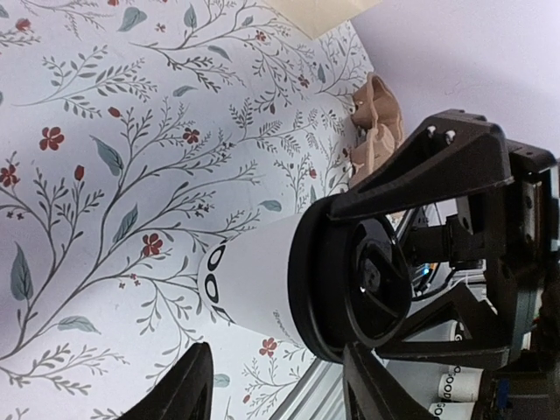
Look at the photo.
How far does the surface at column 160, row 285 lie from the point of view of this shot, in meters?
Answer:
Somewhere near 0.183 meters.
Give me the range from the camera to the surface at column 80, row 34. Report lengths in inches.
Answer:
The depth is 6.3 inches.
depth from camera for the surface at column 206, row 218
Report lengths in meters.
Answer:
Roughly 0.217 meters from the viewpoint.
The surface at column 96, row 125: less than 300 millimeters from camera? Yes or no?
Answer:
Yes.
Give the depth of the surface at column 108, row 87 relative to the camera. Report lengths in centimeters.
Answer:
17.4 centimeters, roughly.
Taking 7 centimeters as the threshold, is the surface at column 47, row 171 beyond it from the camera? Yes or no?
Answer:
Yes.
